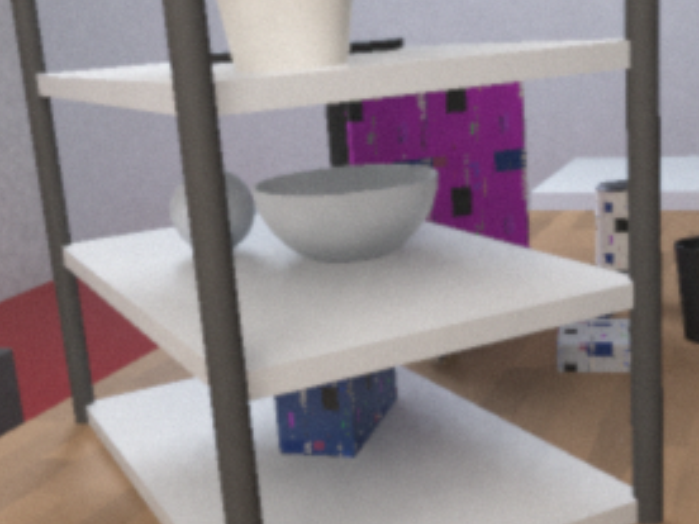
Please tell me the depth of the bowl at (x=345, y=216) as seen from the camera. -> 704mm
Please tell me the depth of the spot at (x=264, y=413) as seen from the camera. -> 873mm
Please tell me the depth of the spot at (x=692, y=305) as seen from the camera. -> 995mm
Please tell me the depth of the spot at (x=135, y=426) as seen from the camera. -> 869mm
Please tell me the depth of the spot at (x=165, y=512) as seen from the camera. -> 708mm
